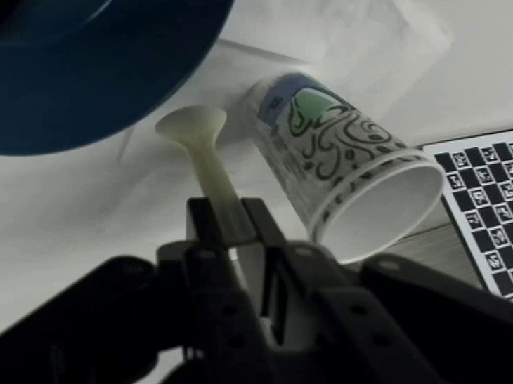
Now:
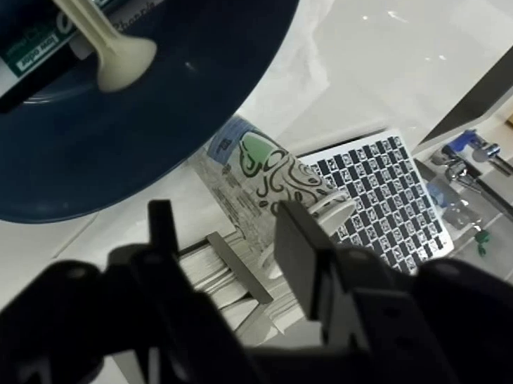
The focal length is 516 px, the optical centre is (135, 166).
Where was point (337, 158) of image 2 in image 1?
[498, 145]
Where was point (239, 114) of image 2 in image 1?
[302, 71]
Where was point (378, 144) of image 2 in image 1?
out of view
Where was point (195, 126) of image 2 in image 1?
[176, 56]
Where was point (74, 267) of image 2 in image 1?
on the gripper
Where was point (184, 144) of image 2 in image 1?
[164, 77]
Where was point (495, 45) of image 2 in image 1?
out of view
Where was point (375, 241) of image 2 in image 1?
out of view
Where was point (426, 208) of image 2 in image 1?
out of view
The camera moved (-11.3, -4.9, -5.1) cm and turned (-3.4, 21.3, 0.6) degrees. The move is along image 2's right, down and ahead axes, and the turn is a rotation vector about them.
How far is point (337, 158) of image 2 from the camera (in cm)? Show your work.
Match in image 1: (498, 145)
Lens distortion: small
With the camera's turn undone = (498, 145) rotated by (3.4, -21.3, -0.6) degrees = (262, 117)
Disparity in x = 262 - 337 = -75 px
Pixels from centre = 262 - 135 = 127 px
Depth = (focal length · move right - pixels from centre · move ahead) / disparity = (516 · (-11.3) - 127 · (-5.1)) / (-75) = (-5830.8 - (-647.7)) / (-75) = -5183.1 / (-75) = 69.1 cm
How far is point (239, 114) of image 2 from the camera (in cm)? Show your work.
Match in image 1: (302, 71)
Lens distortion: small
With the camera's turn undone = (302, 71) rotated by (3.4, -21.3, -0.6) degrees = (104, 43)
Disparity in x = 104 - 239 = -135 px
Pixels from centre = 104 - 135 = -31 px
Depth = (focal length · move right - pixels from centre · move ahead) / disparity = (516 · (-11.3) - (-31) · (-5.1)) / (-135) = (-5830.8 - 158.1) / (-135) = -5988.9 / (-135) = 44.4 cm
